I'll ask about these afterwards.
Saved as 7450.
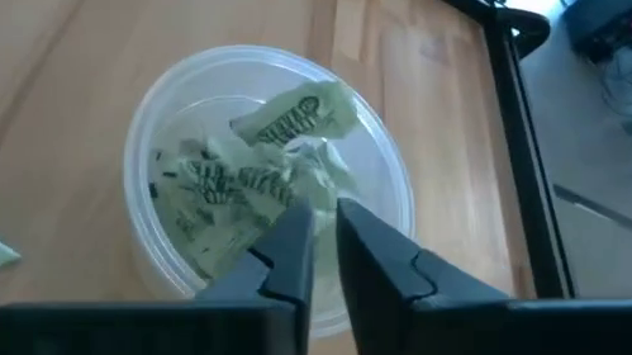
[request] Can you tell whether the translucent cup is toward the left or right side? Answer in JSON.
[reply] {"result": "left"}
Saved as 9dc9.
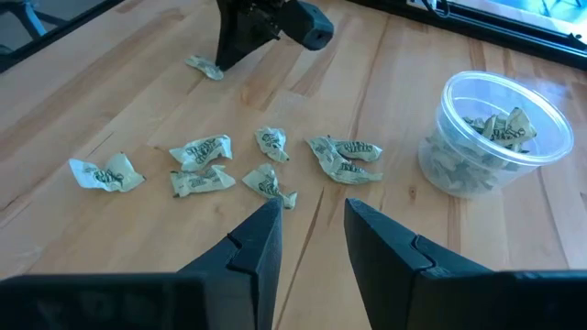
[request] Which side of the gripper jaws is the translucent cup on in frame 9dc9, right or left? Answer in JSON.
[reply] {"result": "right"}
